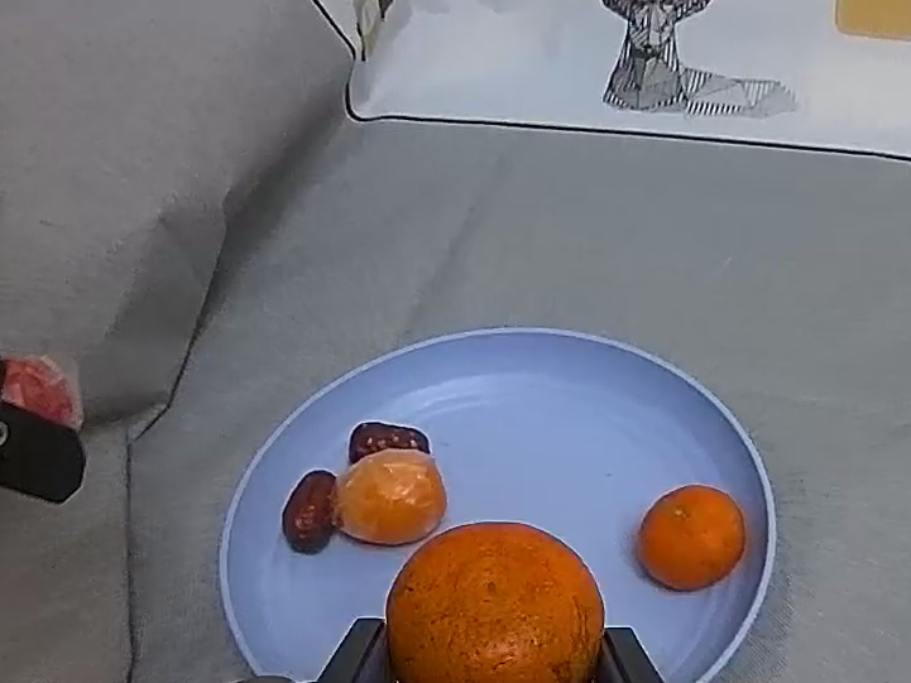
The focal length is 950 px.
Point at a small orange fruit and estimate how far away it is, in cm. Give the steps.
Pixel: (388, 499)
Edges: (336, 497), (445, 497)
Span in the image = 445 - 336 = 109 px
True span ≈ 4.0 cm
Depth = focal length * true span / span in the image = 950 * 4.0 / 109 = 34.9 cm
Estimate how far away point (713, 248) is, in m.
0.463
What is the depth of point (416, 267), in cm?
48.2
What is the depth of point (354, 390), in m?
0.389
